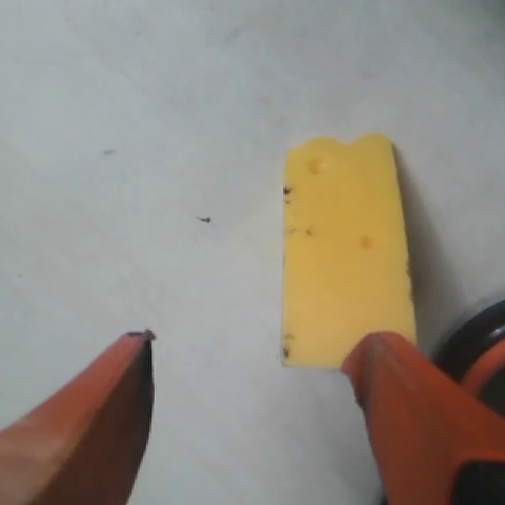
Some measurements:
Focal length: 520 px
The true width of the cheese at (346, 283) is 3.2 cm.
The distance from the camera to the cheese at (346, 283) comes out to 13.4 cm.
